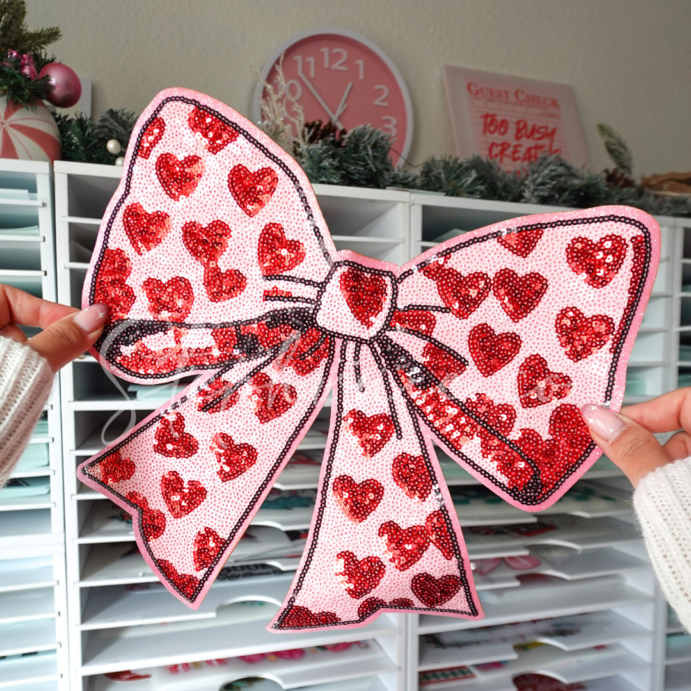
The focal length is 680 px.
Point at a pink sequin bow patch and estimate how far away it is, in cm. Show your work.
Location: (360, 341)
Edges: (86, 304), (617, 407)
Span in pixels = √((617 − 86)² + (407 − 304)²) = 541 px
Real span ≈ 24.1 cm
Depth = focal length × real span / span in pixels = 680 × 24.1 / 541 = 30.3 cm
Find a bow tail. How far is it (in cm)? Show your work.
Location: (377, 516)
Edges: (375, 345), (379, 613)
Span in pixels = √((379 − 375)² + (613 − 345)²) = 268 px
Real span ≈ 12.2 cm
Depth = focal length × real span / span in pixels = 680 × 12.2 / 268 = 31.0 cm
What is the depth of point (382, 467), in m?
0.312
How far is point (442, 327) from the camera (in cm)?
30.5
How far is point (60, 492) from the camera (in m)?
0.417
